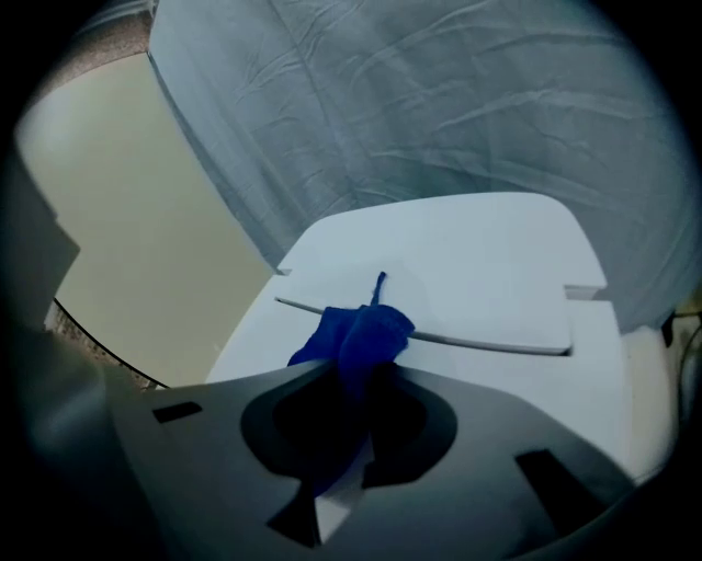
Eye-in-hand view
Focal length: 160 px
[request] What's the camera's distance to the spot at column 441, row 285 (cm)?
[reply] About 12.9 centimeters.
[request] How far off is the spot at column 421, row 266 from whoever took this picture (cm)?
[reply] About 14.9 centimeters.
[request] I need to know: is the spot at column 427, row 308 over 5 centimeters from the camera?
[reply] Yes.
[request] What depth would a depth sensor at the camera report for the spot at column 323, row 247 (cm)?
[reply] About 24.7 centimeters.
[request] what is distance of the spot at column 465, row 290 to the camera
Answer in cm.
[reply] About 11.6 centimeters.
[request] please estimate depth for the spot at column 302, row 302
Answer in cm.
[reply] About 19.3 centimeters.
